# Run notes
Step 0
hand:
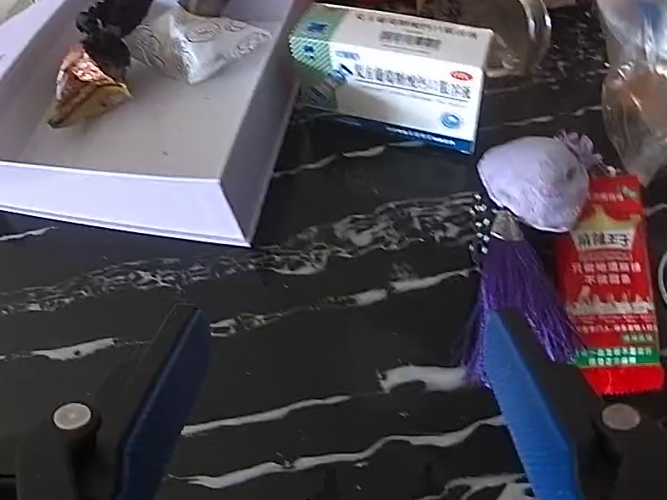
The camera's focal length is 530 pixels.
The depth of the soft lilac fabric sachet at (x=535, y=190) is 12 inches.
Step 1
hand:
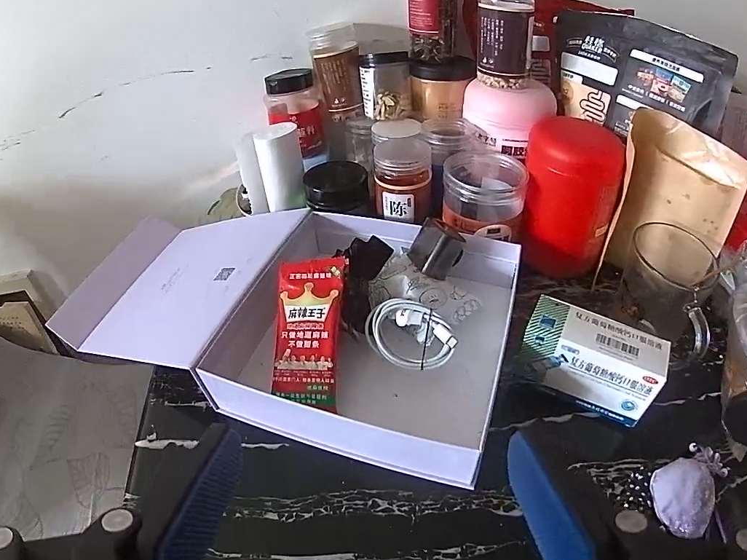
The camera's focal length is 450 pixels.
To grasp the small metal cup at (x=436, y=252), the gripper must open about 2 inches.
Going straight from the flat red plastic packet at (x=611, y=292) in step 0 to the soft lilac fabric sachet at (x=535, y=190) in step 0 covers 3 inches.
